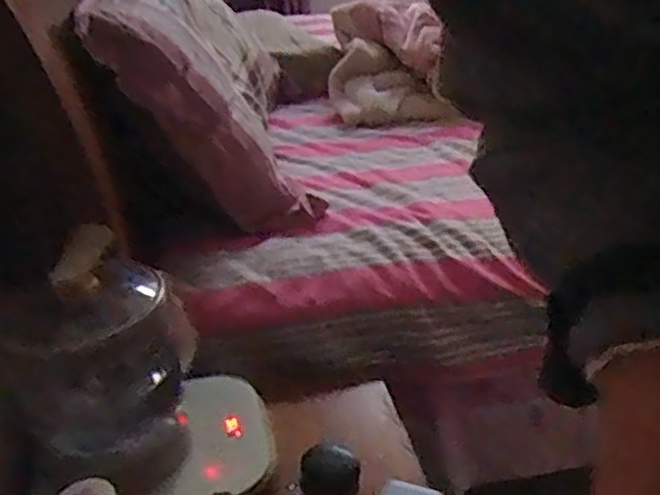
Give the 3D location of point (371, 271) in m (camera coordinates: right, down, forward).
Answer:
(0.055, 0.032, 0.937)

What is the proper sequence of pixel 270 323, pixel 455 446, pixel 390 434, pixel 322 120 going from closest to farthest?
pixel 390 434, pixel 270 323, pixel 455 446, pixel 322 120

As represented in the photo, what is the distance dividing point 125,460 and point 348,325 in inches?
12.42

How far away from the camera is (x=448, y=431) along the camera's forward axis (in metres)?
0.95

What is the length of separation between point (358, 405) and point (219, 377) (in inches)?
6.61

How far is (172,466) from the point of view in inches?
28.17

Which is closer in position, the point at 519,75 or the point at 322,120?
the point at 519,75

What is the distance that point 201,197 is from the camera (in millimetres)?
988

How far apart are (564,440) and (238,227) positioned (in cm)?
56.7

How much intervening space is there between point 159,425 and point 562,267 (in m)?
0.47

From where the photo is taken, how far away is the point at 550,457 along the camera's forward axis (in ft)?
3.30

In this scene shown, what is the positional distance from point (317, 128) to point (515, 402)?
644mm

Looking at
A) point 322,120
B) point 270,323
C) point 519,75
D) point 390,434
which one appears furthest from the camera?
point 322,120

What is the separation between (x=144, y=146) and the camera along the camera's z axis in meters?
0.87

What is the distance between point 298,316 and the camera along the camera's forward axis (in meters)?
0.89

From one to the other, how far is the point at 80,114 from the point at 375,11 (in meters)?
0.89

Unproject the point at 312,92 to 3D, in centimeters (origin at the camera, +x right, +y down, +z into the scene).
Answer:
(-3.9, -34.5, 157.5)

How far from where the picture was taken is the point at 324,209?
1036 mm

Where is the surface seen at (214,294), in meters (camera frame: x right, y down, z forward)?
(-0.141, 0.058, 0.871)

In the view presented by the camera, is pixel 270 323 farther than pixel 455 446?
No

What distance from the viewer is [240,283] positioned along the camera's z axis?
3.059 ft

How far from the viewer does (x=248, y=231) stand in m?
1.04

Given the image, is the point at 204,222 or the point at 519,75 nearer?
the point at 519,75
